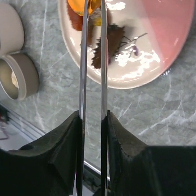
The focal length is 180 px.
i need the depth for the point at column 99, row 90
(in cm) roughly 31.7 cm
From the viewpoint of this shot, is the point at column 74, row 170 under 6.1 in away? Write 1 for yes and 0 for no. 1
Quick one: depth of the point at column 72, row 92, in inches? roughly 14.6 in
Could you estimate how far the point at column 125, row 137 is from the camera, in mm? roughly 90 mm
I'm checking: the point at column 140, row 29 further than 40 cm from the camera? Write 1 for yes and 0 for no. 0
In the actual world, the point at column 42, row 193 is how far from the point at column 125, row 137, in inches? roughly 1.8 in
